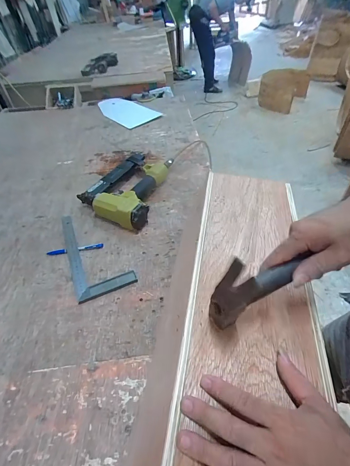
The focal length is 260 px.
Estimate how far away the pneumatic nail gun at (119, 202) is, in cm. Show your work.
Edges: (142, 153), (112, 222)
Physical size ≈ 23.5 cm
Size in the image = √((142 - 112)² + (222 - 153)²) = 75 px
Depth = focal length · physical size / size in the image = 260 · 23.5 / 75 = 81.5 cm
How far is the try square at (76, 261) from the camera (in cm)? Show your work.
Edges: (64, 216), (92, 299)
Physical size ≈ 23.1 cm
Size in the image = √((92 - 64)² + (299 - 216)²) = 88 px
Depth = focal length · physical size / size in the image = 260 · 23.1 / 88 = 68.2 cm
